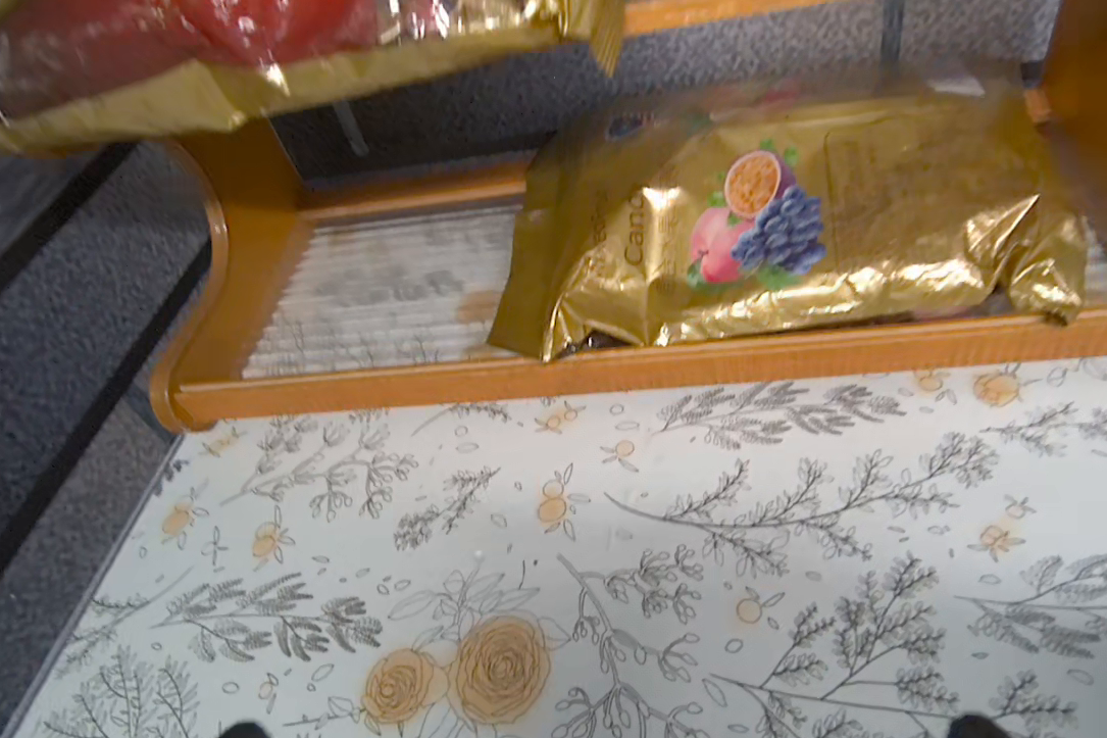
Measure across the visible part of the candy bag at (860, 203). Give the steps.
Actual size ≈ 25.6 cm
Edge pixels: (515, 229), (1065, 189)
Apparent size = √((1065 - 515)² + (229 - 189)²) = 551 px
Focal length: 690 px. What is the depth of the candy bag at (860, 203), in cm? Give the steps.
Depth = focal length × actual size / apparent size = 690 × 25.6 / 551 = 32.1 cm
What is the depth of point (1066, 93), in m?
0.358
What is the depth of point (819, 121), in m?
0.336
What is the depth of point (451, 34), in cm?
21.4
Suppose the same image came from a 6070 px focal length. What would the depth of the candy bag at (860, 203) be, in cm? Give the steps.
Depth = focal length × actual size / apparent size = 6070 × 25.6 / 551 = 282.0 cm
